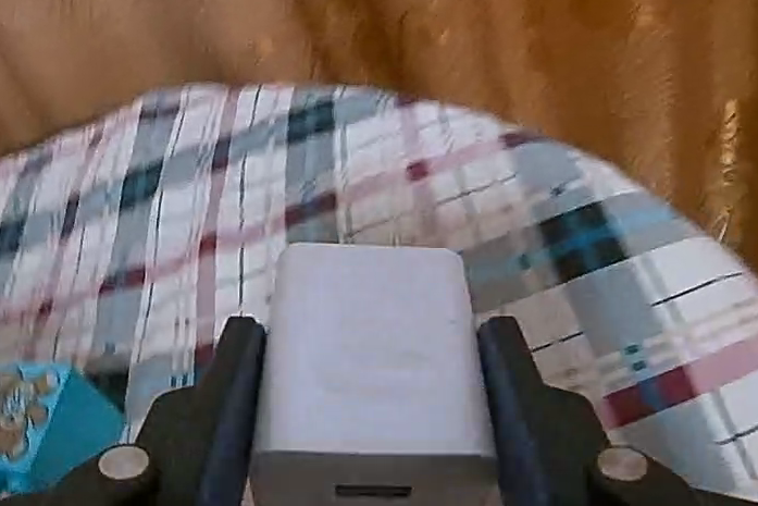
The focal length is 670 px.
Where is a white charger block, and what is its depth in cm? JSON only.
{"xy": [371, 382], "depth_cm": 10.3}
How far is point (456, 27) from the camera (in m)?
0.397
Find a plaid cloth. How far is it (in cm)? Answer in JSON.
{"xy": [675, 317], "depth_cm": 15.5}
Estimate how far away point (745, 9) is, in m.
0.486
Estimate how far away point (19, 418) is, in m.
0.166
